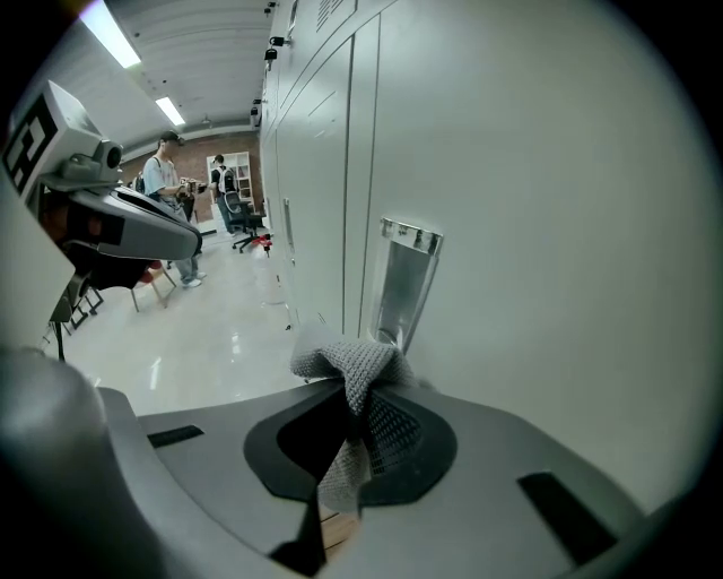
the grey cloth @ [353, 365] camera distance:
3.5 inches.
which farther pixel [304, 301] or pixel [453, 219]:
Pixel [304, 301].
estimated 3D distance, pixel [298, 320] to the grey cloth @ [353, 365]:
18.7 inches.
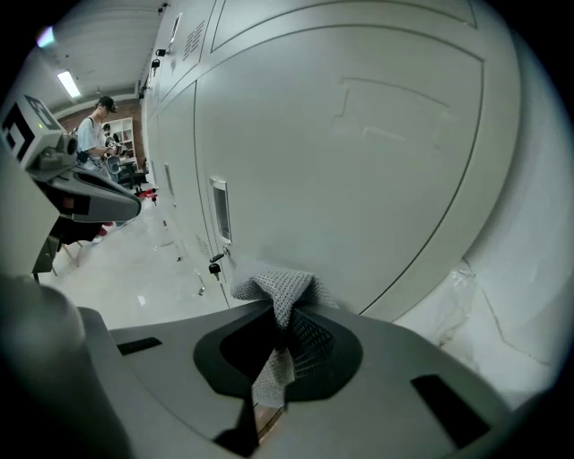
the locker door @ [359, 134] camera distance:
2.7 inches.
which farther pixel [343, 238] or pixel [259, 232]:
Pixel [259, 232].
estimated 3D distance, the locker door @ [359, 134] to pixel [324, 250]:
3.8 inches.
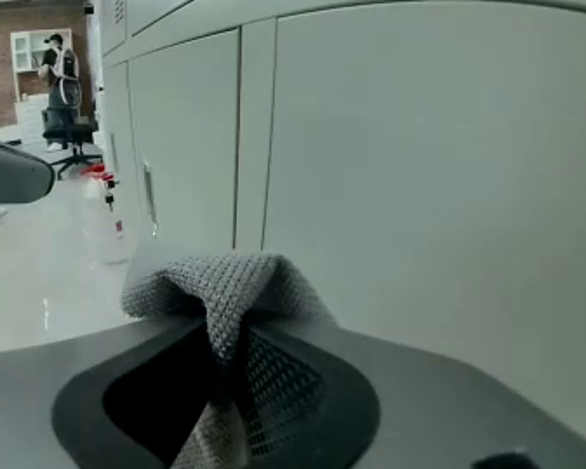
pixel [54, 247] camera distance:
44.0 inches.
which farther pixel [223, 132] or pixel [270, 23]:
Pixel [223, 132].
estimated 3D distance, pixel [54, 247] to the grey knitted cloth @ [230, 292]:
64.8 inches.
